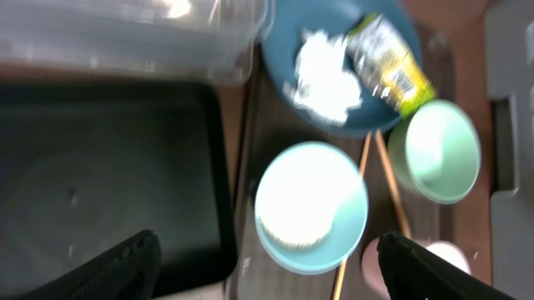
Operator: Homework: given the wrist camera view, must the robot's hand move up or down to point directly at the dark blue bowl located at (335, 16)?
Robot: up
Operator: Homework: given the wrist camera view, must the robot's hand move up or down to point directly at the light blue bowl located at (312, 262)?
Robot: down
Operator: Left or right: which way must the jaws travel to line up with the dark blue bowl located at (335, 16)?
Robot: right
Operator: how far is the dark blue bowl located at (335, 16) in front of gripper along the direction its pointing
Robot: 306 millimetres
Operator: What's the distance from the claw tips to the black tray located at (113, 172)?
Robot: 212 millimetres
Operator: How far must the end effector move forward until its tips are level with the light blue bowl located at (312, 262)?
Robot: 122 millimetres
